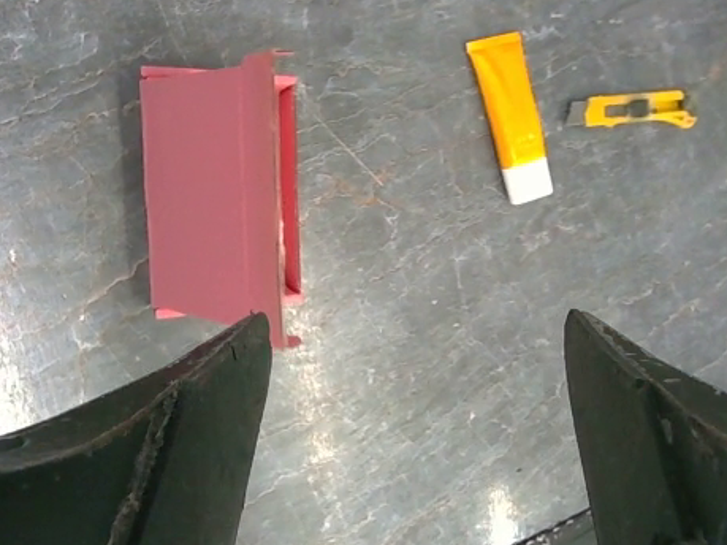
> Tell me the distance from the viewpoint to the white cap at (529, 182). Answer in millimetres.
Roughly 431 millimetres.
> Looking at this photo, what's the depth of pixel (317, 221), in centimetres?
Roughly 39.4 centimetres.
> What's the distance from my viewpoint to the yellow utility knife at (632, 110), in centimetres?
Roughly 47.4 centimetres.
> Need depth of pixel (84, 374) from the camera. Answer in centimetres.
Roughly 35.3 centimetres.
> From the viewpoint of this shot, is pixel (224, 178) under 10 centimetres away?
No.
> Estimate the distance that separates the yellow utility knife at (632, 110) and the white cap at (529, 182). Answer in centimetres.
Roughly 12.5 centimetres.
